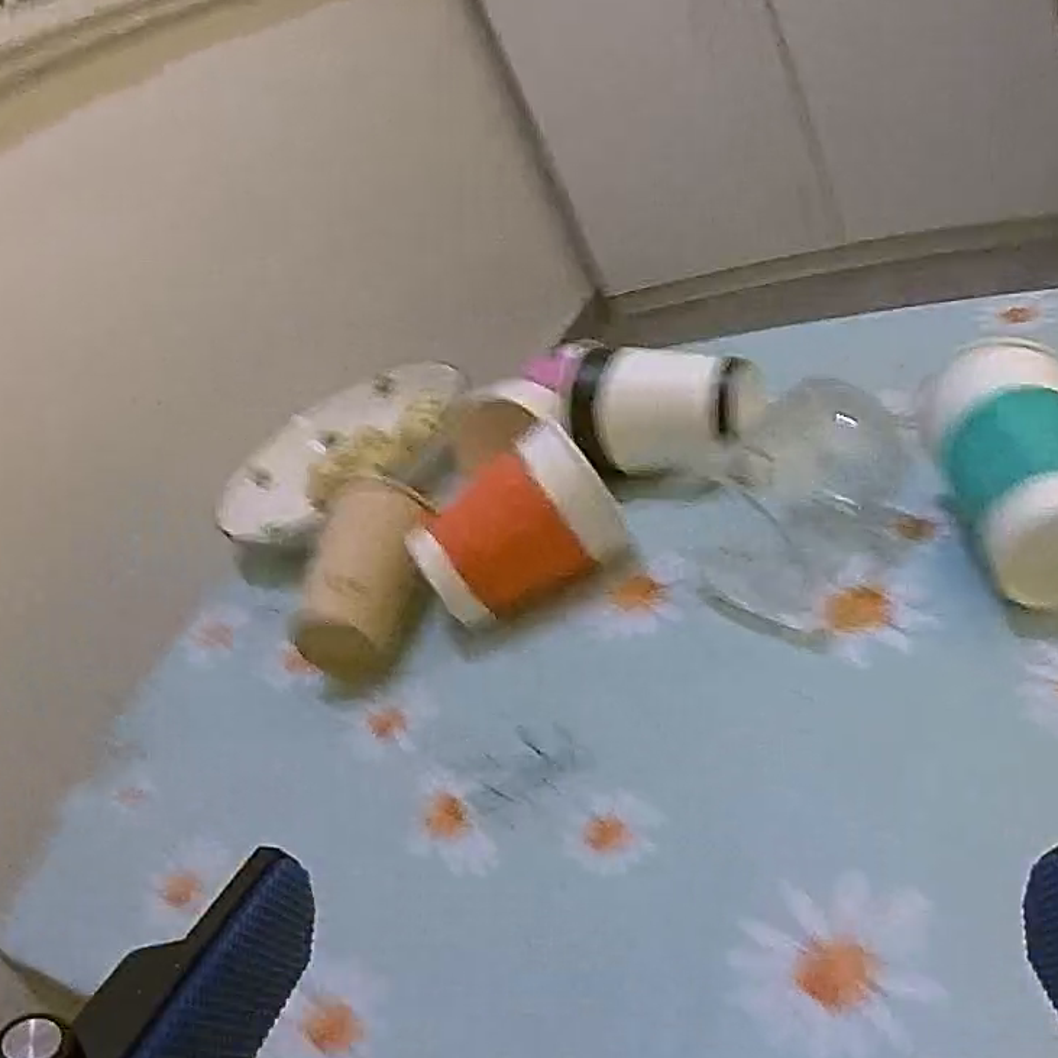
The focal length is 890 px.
From the image, estimate how long the beige cup at (364, 583) really is. About 10.6 centimeters.
